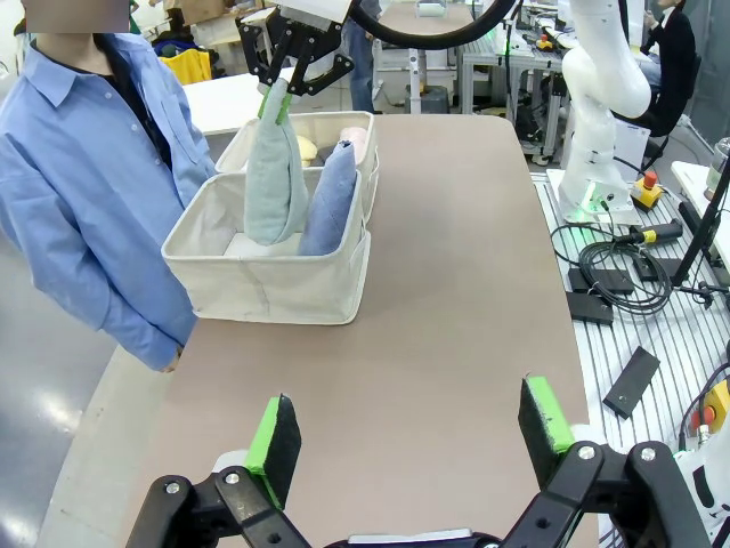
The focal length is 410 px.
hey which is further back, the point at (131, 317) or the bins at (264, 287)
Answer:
the point at (131, 317)
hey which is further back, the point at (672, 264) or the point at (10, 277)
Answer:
the point at (10, 277)
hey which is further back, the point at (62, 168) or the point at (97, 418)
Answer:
the point at (97, 418)
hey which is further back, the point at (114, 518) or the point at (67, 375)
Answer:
the point at (67, 375)
